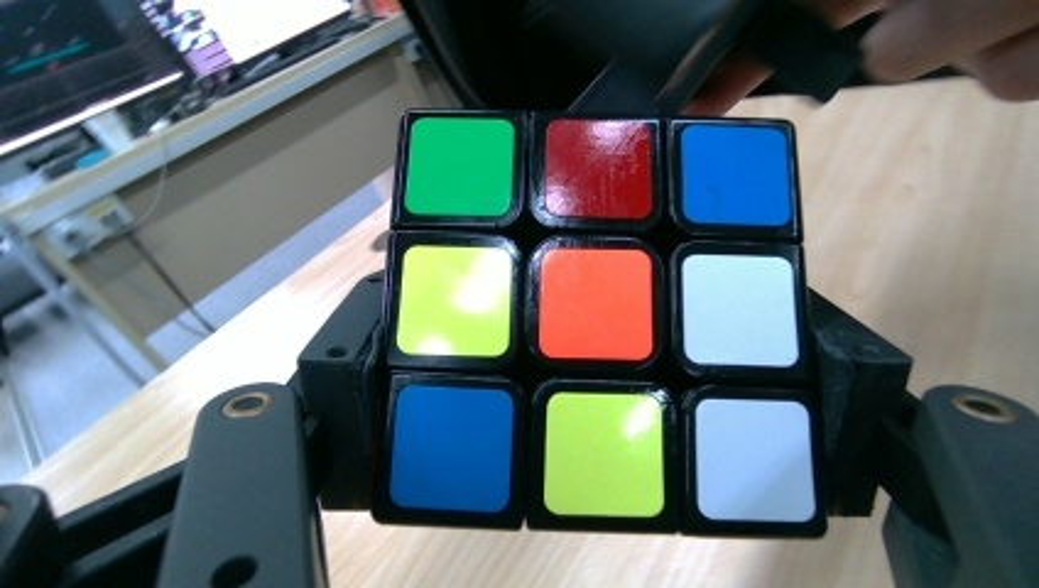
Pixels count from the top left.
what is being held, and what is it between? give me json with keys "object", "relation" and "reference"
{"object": "rubik's cube", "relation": "between", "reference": "black gripper fingers"}
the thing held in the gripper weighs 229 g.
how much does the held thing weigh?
it weighs 229 g.
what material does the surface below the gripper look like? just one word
wood
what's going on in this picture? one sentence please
a black gripper is holding a scrambled rubik's cube above a light wooden surface, with a desk and a screen in the background and part of a hand at the top right.
need width of the cube at 601,319
About 61 mm
